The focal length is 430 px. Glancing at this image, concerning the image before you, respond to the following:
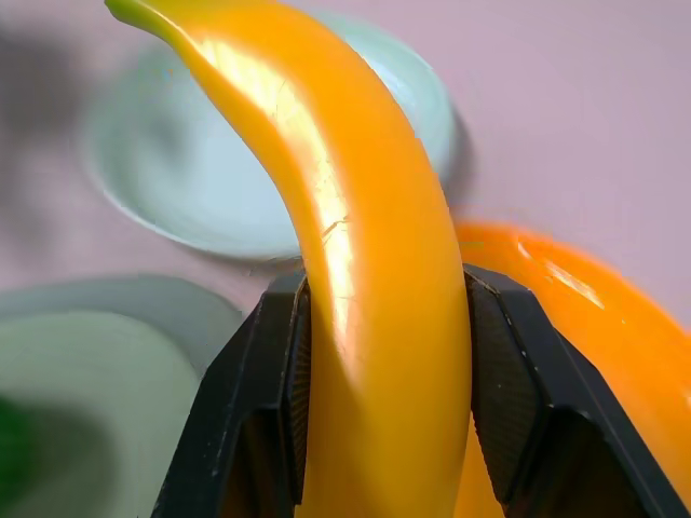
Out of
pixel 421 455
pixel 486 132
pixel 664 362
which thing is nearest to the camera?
pixel 421 455

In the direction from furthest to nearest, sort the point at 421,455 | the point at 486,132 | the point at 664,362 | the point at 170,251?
the point at 486,132, the point at 170,251, the point at 664,362, the point at 421,455

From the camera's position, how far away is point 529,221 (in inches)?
8.90

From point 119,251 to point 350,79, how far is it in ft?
0.550

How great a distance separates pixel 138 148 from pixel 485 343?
0.227 meters

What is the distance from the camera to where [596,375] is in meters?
0.063

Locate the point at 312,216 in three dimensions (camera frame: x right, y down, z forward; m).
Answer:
(-0.006, -0.009, 0.089)

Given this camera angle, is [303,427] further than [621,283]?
No

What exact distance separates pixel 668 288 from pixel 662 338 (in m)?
0.049

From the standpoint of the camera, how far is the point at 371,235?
0.082 metres

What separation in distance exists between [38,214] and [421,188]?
22.4cm

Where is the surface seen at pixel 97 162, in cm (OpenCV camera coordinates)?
(-12.7, -5.0, 22.2)

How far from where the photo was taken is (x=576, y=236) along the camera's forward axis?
22.2 cm

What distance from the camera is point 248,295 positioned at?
19.8 cm

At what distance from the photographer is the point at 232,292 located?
7.84 inches

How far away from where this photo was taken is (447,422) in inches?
2.99

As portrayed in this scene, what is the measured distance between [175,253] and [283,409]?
0.552ft

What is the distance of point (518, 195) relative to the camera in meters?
0.236

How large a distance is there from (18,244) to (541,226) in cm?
27.1

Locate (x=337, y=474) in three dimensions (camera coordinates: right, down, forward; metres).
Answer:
(0.000, 0.038, 0.075)

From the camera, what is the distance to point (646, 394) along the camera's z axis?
17.1 cm

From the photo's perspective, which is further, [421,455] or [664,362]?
[664,362]

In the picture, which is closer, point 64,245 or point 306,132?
point 306,132
